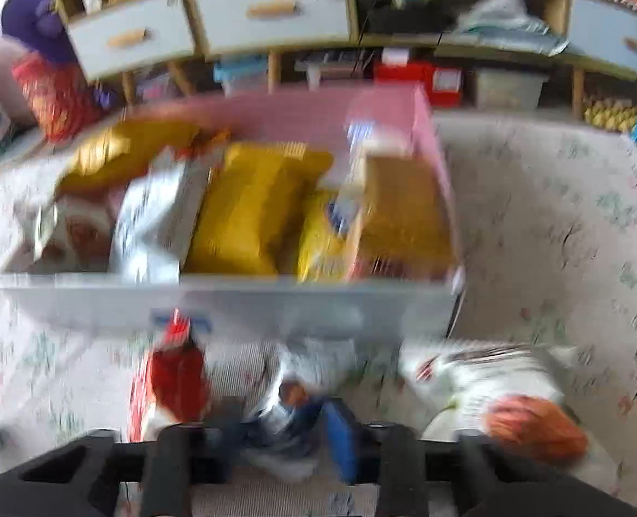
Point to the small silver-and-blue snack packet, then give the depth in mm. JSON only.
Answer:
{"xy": [292, 404], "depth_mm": 127}

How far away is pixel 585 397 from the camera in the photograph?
160 mm

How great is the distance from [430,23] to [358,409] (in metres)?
0.969

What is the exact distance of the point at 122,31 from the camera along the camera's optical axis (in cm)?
89.5

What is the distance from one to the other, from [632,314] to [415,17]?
89.1cm

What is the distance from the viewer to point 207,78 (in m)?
1.100

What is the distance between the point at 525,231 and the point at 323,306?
0.154 m

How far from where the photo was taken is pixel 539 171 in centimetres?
28.2

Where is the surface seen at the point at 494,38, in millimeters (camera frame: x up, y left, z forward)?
(549, -435, 829)

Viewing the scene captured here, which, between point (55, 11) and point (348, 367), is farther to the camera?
point (55, 11)

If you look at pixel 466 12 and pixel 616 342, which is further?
pixel 466 12

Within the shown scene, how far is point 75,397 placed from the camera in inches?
7.37

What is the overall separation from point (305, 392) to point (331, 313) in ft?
0.152

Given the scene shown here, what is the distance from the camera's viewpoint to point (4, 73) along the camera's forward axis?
1.201 meters

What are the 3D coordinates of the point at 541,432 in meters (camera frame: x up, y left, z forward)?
(-0.047, -0.065, 0.097)

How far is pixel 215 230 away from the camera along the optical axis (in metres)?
0.201

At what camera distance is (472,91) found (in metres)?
0.997

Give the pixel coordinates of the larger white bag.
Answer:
[503, 393]

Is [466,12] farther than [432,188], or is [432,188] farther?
[466,12]
